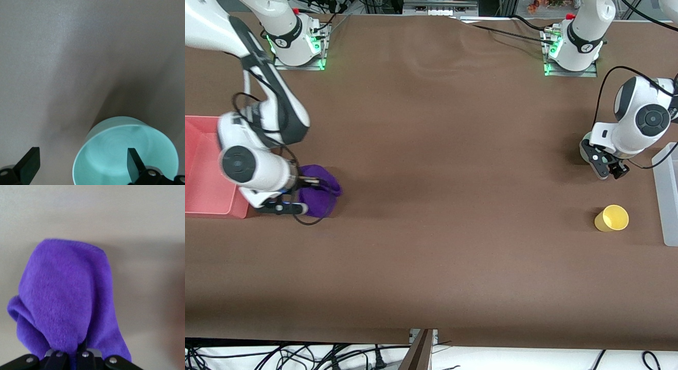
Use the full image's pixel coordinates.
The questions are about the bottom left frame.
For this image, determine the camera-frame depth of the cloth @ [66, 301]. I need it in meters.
The cloth @ [66, 301] sits about 0.158 m away.
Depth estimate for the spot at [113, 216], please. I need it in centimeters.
Around 22.5 cm.
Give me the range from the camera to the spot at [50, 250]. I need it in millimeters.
The camera is 185 mm from the spot at [50, 250].
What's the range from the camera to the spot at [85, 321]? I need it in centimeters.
Its depth is about 15.7 cm.
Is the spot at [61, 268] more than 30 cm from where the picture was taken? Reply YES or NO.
NO
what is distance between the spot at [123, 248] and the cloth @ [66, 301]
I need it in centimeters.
12.5 cm
